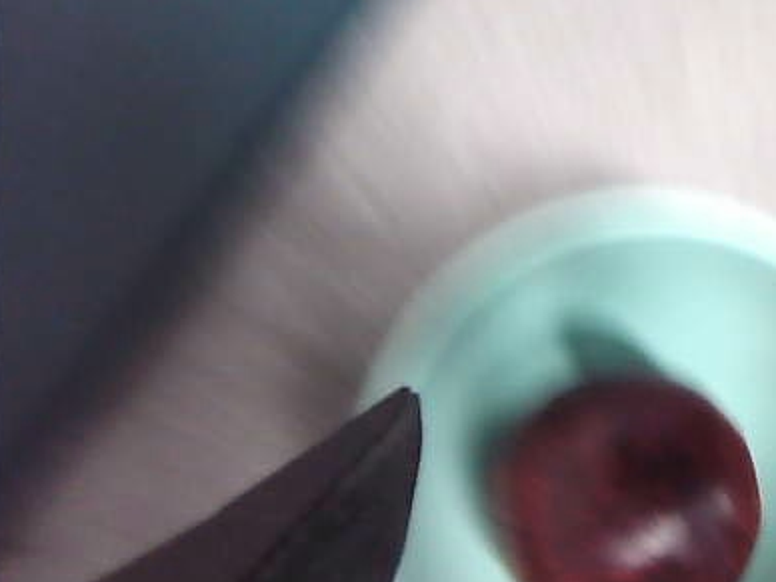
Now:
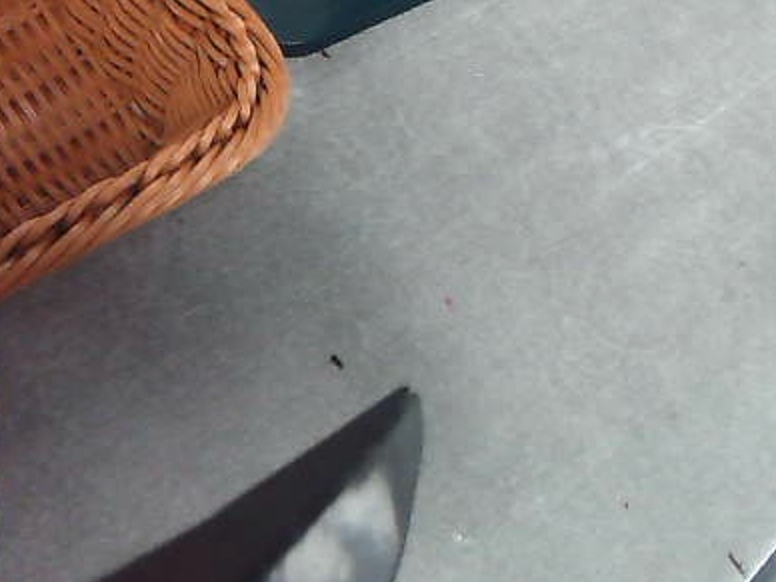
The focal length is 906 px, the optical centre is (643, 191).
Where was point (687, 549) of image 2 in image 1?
out of view
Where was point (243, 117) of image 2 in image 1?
out of view
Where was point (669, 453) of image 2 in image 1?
out of view
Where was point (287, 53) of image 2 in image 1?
out of view
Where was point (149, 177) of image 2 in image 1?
out of view
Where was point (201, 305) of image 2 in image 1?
out of view
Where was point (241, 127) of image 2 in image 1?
out of view
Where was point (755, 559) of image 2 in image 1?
out of view
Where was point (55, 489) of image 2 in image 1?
out of view
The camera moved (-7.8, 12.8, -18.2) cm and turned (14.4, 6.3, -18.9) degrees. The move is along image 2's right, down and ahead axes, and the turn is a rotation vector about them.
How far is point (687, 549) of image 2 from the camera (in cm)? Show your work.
In image 1: out of view, so can't triangulate
Depth by eye ≈ 32.7 cm
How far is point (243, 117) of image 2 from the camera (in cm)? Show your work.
In image 1: out of view, so can't triangulate
Depth by eye ≈ 26.7 cm
